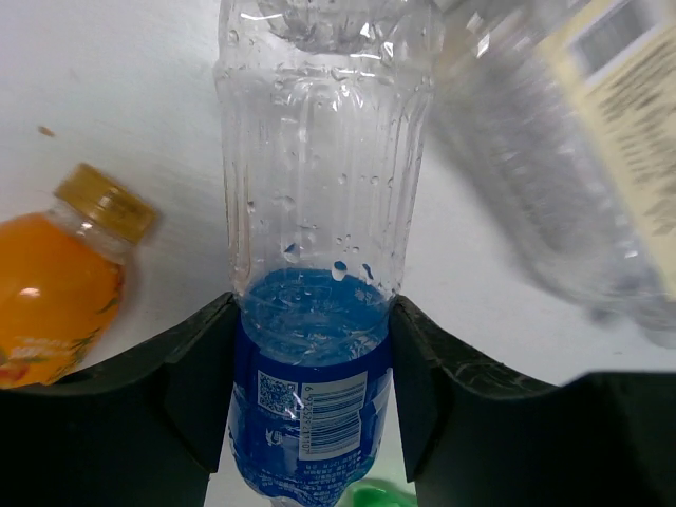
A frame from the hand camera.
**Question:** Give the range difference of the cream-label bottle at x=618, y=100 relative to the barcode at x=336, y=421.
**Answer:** by 2.6 centimetres

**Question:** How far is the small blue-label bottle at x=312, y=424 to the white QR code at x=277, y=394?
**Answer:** ~1.4 centimetres

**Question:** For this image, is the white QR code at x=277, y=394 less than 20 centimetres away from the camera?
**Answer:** yes

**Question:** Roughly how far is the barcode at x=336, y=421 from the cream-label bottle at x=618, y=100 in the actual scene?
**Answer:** I'd say 15.4 centimetres.

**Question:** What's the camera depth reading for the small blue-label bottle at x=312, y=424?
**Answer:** Close to 12.5 centimetres.

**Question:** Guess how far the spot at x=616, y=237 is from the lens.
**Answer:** I'd say 18.0 centimetres.

